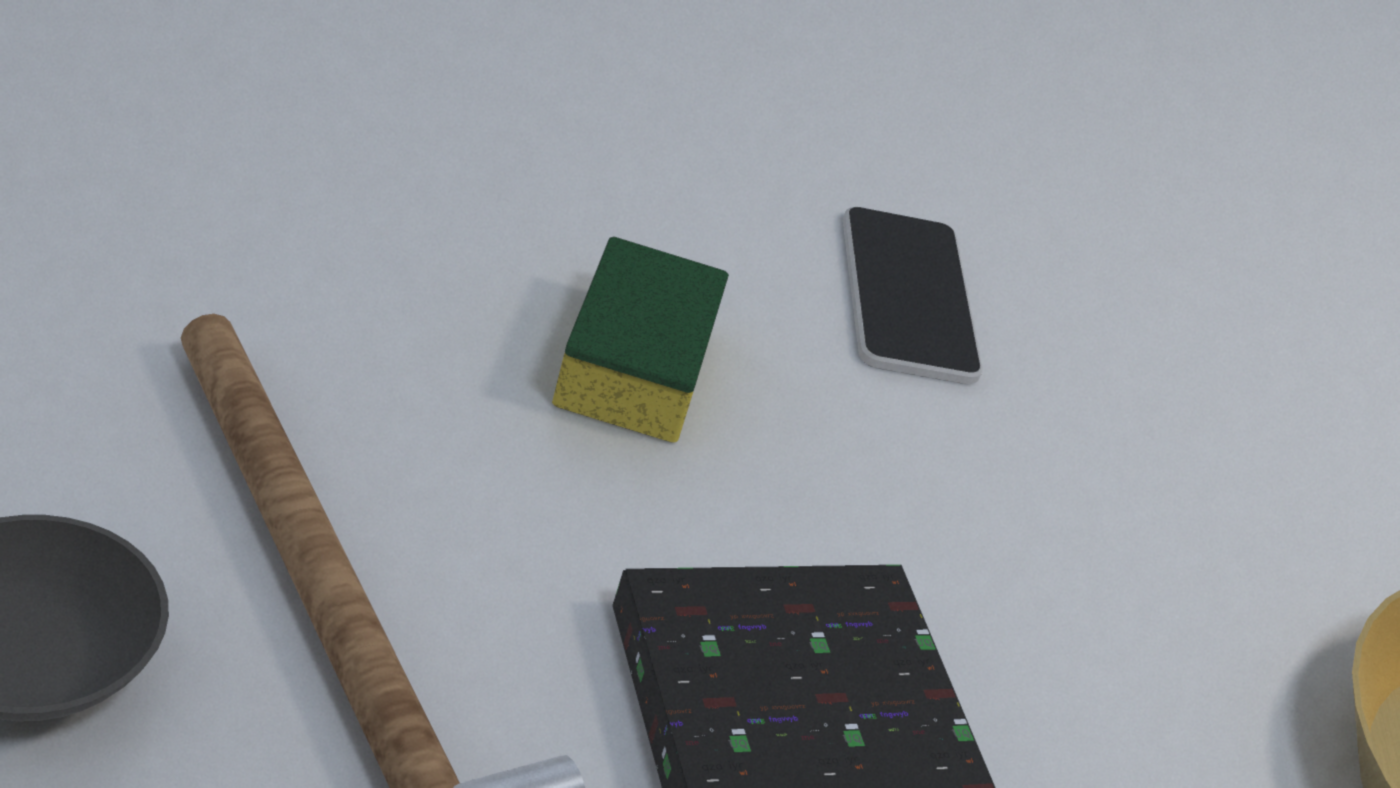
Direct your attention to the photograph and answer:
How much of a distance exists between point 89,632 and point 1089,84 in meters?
0.830

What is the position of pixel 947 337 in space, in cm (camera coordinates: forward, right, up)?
(106.2, 13.7, 3.1)

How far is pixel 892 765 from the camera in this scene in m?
0.797

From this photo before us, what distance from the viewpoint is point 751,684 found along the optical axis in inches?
31.99

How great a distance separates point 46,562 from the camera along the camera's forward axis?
30.90 inches

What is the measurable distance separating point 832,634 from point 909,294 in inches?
11.59

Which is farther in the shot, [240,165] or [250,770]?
[240,165]

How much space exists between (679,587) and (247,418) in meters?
0.208

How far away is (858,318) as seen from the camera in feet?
3.472

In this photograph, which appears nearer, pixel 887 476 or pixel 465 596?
pixel 465 596

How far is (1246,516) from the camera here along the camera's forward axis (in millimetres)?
1019

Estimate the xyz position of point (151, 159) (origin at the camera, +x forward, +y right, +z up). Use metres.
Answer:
(1.027, -0.293, 0.125)

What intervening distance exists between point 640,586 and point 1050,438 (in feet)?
0.956

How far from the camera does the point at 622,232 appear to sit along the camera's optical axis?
1079mm

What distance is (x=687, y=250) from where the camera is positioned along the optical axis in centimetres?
108.0

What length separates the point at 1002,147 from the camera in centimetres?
125.0

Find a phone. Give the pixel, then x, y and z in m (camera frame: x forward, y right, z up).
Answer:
[910,296], at (1.083, 0.119, 0.055)

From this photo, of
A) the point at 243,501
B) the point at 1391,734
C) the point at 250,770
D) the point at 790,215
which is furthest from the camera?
the point at 790,215
